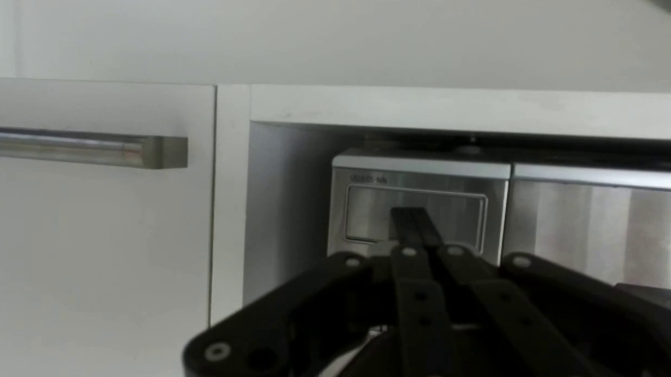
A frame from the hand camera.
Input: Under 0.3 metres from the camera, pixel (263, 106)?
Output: yes
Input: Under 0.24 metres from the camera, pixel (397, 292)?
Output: yes
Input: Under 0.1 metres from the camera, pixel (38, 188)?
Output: no
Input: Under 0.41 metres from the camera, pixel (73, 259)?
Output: yes
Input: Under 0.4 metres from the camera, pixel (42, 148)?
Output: yes
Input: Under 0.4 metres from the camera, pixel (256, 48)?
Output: no
